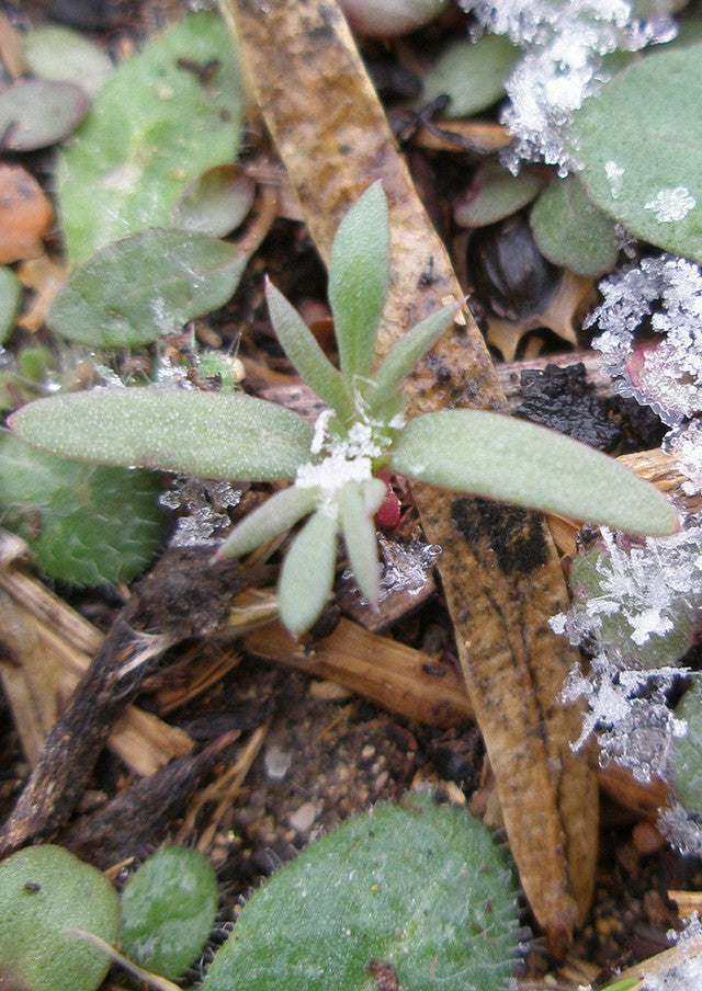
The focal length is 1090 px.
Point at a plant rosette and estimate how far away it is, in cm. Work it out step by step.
Pixel: (344, 435)
Edge pixels: (15, 413), (663, 496)
Size in the image = sqrt((663 - 15)**2 + (496 - 413)**2) = 653 px
Real size ~ 4.0 cm
Distance from the camera = focal length * real size / size in the image = 1090 * 4.0 / 653 = 6.7 cm
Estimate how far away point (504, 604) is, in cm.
7.5
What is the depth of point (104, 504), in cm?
8.0
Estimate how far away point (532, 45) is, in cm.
8.4
